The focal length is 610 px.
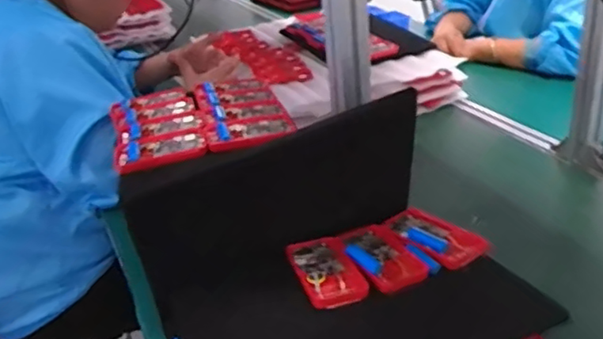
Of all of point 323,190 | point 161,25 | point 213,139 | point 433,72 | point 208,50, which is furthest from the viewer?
point 161,25

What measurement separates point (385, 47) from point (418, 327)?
2.801 feet

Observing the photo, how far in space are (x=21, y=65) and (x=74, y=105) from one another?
10.4 cm

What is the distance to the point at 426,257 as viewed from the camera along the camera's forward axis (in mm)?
695

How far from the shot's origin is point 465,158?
1.353 m

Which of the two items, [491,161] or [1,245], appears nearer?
[1,245]

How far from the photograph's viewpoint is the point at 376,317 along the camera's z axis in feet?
2.006

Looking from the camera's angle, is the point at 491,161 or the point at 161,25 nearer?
the point at 491,161

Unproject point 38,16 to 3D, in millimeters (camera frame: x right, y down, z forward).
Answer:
(-442, -257, 1020)

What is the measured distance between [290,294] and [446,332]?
0.172 m

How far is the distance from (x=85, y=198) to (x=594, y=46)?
0.877 meters

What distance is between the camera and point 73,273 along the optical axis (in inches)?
43.99

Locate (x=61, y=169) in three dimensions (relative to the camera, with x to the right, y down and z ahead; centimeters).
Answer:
(-40.0, 0.1, 101.3)

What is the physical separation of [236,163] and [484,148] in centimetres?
83.9

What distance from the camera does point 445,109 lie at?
51.93 inches

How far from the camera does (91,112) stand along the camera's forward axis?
99.3cm

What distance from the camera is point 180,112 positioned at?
92.1cm

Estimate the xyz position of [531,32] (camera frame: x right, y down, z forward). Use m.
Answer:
(0.583, -0.348, 1.541)

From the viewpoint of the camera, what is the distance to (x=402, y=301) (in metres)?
0.629

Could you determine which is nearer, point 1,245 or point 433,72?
point 1,245

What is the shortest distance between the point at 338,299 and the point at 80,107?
591 millimetres

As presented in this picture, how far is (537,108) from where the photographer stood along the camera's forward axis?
155.4 cm

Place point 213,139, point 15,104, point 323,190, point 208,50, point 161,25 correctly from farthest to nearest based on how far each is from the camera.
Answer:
point 161,25 → point 208,50 → point 15,104 → point 213,139 → point 323,190
